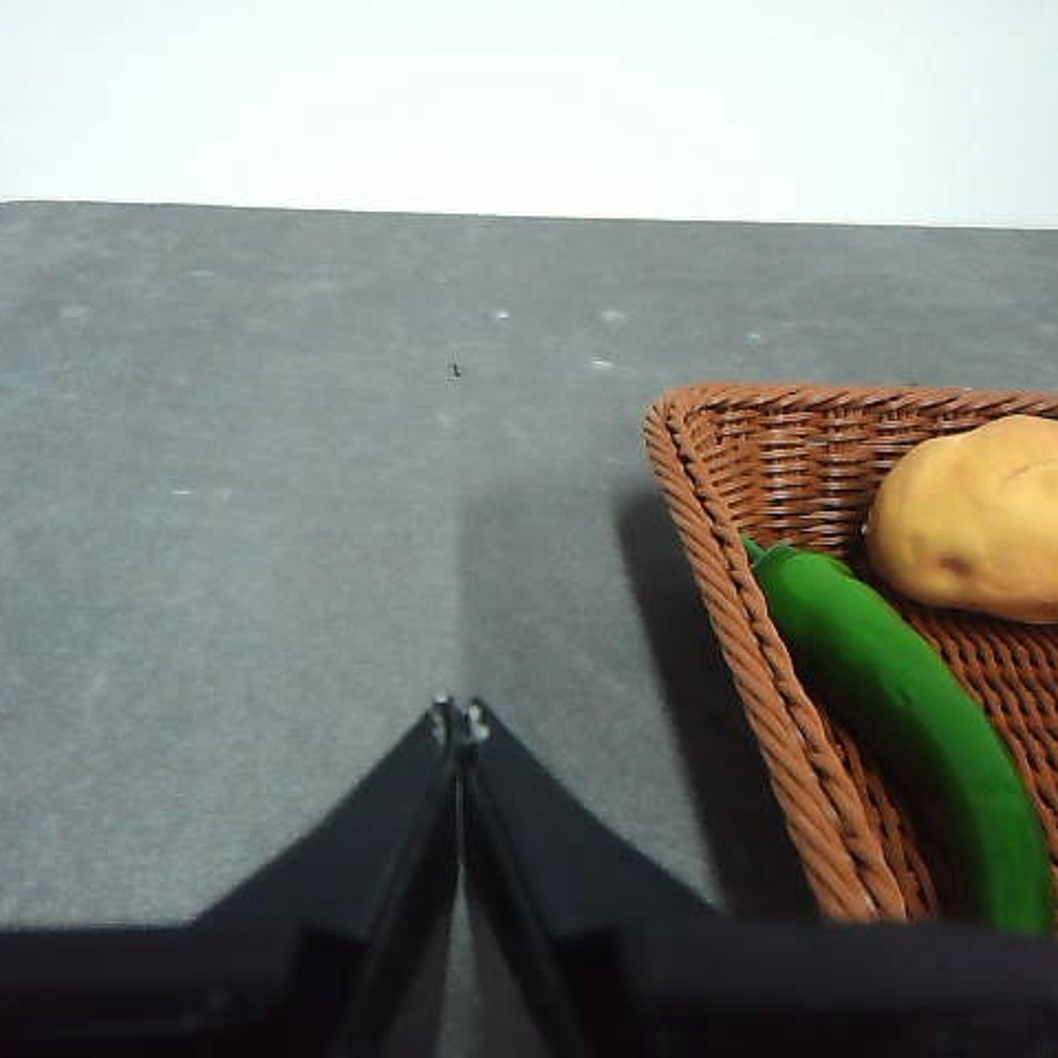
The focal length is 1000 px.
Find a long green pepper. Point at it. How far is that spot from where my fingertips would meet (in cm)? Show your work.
Where the fingertips would meet: pixel (459, 732), depth ≈ 13.3 cm
Long green pepper: pixel (907, 715), depth ≈ 25.5 cm
Ahead = object depth - fingertip depth = 25.5 - 13.3 = 12.2 cm
Right of the fingertips ≈ 11.4 cm
Down from the fingertips ≈ 2.0 cm
Total distance = √(ahead² + right² + down²) = √(12.2² + 11.4² + 2.0²) = 16.8 cm
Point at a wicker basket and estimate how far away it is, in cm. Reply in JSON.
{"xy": [730, 598], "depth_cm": 25.4}
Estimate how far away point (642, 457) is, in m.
0.442
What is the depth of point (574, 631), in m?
0.339
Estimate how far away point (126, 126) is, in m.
0.689
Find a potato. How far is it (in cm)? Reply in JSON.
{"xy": [1017, 519], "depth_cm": 29.6}
